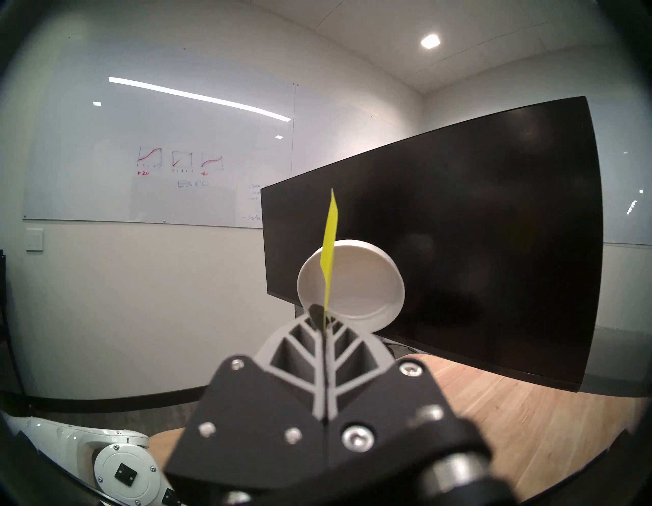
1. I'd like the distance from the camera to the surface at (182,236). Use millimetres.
1549 mm from the camera.
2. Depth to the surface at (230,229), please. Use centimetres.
Roughly 172.4 cm.
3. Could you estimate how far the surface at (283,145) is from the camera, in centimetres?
Maybe 192.3 cm.
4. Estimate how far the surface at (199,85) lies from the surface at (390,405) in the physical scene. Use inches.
I'd say 80.4 in.
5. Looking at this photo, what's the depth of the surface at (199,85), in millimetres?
Depth: 1522 mm.
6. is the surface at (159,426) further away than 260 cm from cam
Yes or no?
No.
